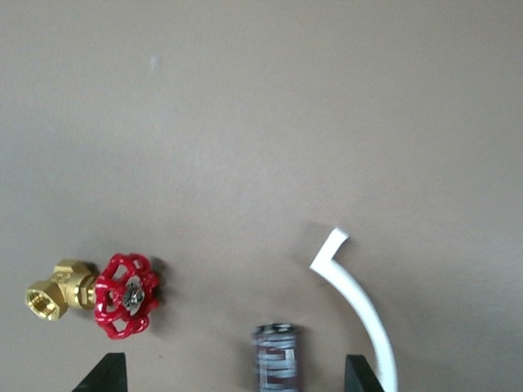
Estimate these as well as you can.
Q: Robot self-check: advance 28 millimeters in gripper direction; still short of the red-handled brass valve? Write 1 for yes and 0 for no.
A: 1
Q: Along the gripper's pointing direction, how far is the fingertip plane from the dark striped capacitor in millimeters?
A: 42 millimeters
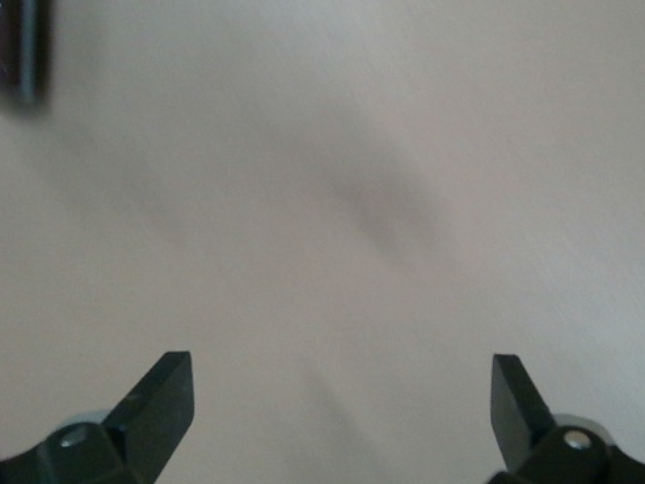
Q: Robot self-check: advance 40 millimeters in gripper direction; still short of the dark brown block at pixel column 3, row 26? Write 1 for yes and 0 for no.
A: 1
